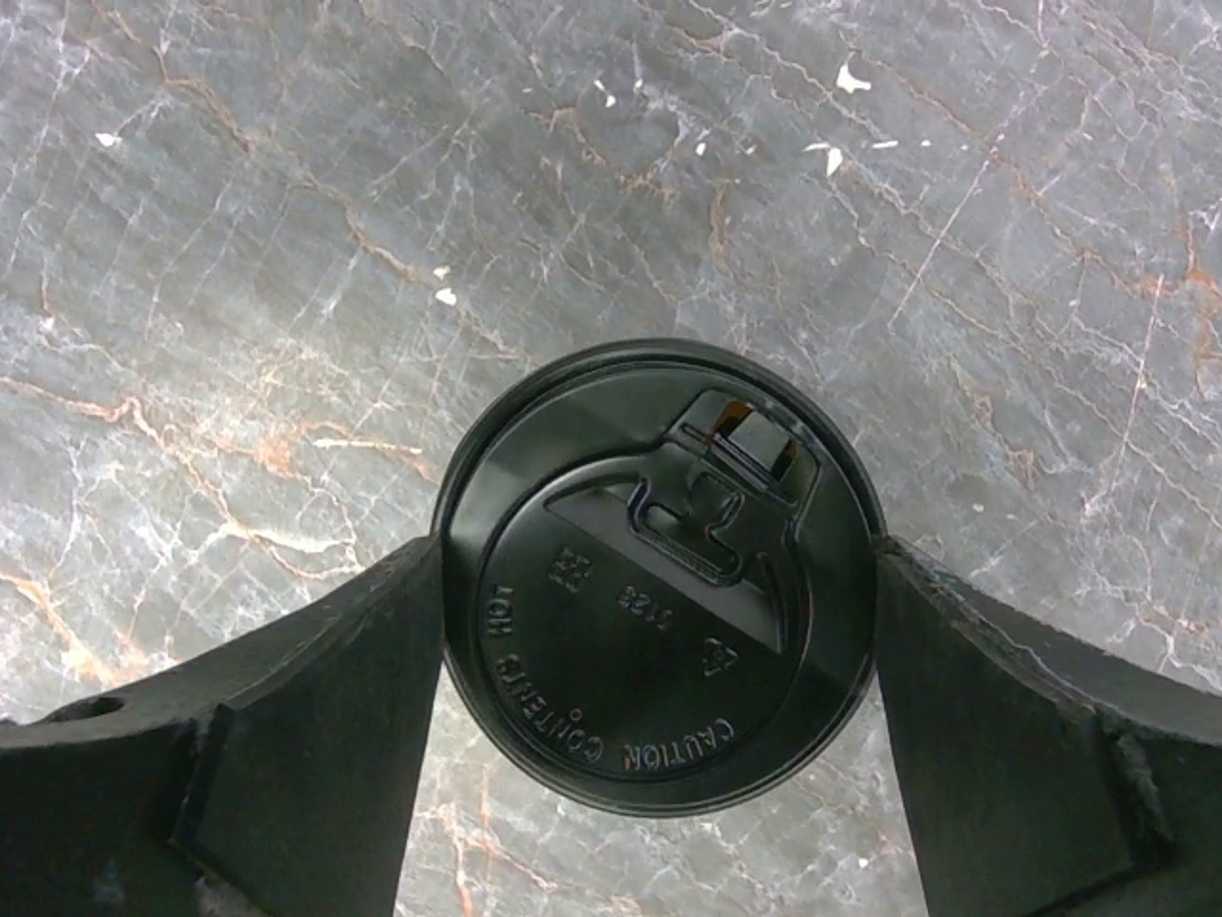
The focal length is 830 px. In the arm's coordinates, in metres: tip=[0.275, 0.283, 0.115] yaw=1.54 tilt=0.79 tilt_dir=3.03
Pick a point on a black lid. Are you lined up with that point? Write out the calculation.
Black lid: pixel (661, 520)
Going straight down, the gripper lands at: (657, 554)
Error right in the image ≈ 0.001 m
Error up in the image ≈ 0.007 m
Image right, in the arm's axes = (cos(yaw), sin(yaw)) = (cos(1.54), sin(1.54)) = (0.031, 1.000)
Image up, in the arm's axes = (-sin(yaw), cos(yaw)) = (-1.000, 0.031)
Move = error right * image right + error up * image up = 0.001 * (0.031, 1.000) + 0.007 * (-1.000, 0.031) = (-0.007, 0.001) m
Goal = tip + move = (0.275, 0.283) + (-0.007, 0.001) = (0.268, 0.284) m
Distance to move = sqrt((-0.007)^2 + 0.001^2) = 0.007 m
Lined up (within 0.02 m)? 0.007 < 0.02, so yes
